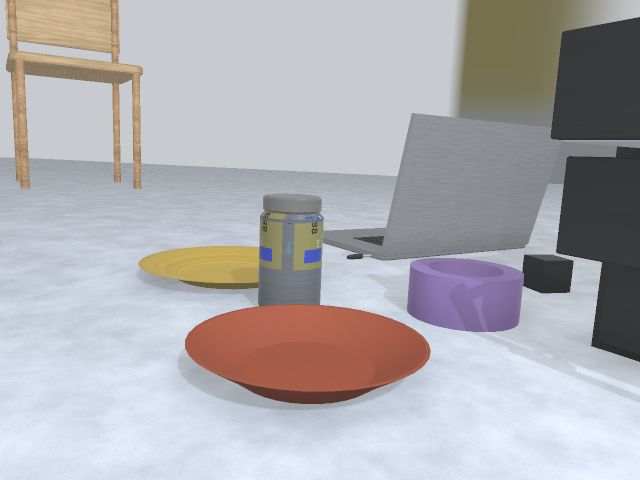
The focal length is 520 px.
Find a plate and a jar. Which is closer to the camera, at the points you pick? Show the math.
Plate: at (307, 351), depth ≈ 40.6 cm
Jar: at (290, 250), depth ≈ 48.8 cm
Compare the depths: 40.6 < 48.8
Closer: plate
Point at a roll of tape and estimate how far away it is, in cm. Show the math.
Position in the image: (465, 294)
Edges: (408, 288), (520, 300)
Size in the image = √((520 - 408)² + (300 - 288)²) = 113 px
Physical size ≈ 10.5 cm
Depth = focal length · physical size / size in the image = 520 · 10.5 / 113 = 48.3 cm
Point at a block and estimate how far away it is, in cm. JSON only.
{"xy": [547, 273], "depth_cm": 63.4}
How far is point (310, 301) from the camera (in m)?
0.50
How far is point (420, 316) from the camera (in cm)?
50.9
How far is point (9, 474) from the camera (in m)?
0.25
